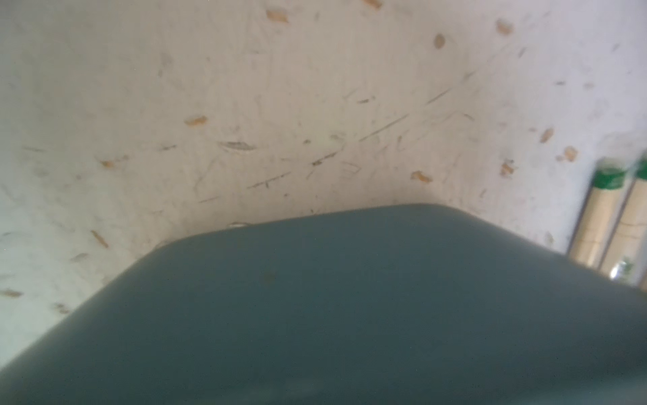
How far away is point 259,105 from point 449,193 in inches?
2.85

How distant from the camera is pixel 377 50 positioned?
0.066m

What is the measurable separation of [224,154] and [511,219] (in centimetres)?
11.1

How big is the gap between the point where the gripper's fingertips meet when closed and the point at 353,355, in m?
0.064

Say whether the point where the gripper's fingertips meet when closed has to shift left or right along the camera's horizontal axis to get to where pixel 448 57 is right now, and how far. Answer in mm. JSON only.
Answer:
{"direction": "right", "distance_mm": 38}

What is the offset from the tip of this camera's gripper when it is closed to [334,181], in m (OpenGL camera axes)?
(0.004, 0.057, 0.018)

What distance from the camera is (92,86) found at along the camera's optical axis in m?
0.060

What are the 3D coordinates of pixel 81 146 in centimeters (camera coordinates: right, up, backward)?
(-6.9, 1.5, -6.5)

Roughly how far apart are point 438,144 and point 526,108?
32 millimetres

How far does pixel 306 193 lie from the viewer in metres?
0.078

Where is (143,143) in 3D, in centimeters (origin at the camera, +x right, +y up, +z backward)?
(-5.3, 1.6, -6.6)

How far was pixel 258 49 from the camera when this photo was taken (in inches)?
2.45

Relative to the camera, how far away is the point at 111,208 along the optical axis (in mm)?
71

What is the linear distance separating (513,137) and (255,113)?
0.089 metres

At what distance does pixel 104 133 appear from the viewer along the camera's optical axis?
64 millimetres

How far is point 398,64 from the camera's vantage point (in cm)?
6.8

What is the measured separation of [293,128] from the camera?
2.76 inches

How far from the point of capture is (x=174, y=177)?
0.071m

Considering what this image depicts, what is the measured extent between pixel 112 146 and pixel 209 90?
32 millimetres

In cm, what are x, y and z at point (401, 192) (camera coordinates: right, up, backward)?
(2.8, 0.3, -8.2)

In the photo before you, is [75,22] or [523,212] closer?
[75,22]

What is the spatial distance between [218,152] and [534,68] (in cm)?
10.4
